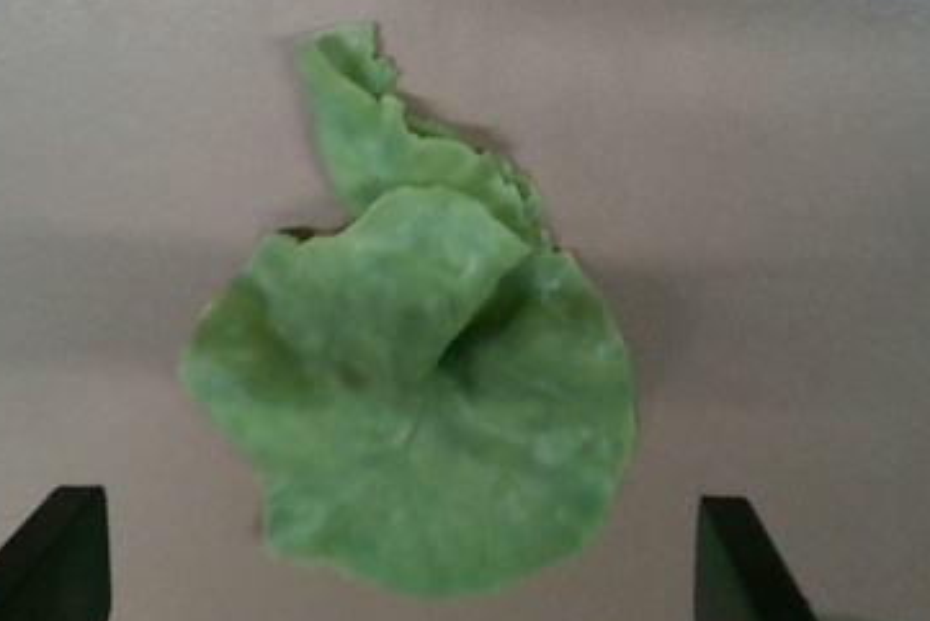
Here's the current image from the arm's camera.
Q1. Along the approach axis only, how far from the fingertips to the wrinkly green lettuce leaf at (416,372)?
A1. Looks like 65 mm.

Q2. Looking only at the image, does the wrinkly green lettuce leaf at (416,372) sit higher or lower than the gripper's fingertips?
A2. In the image, the wrinkly green lettuce leaf at (416,372) appears higher than the gripper's fingertips.

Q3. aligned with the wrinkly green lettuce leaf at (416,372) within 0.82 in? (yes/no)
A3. yes

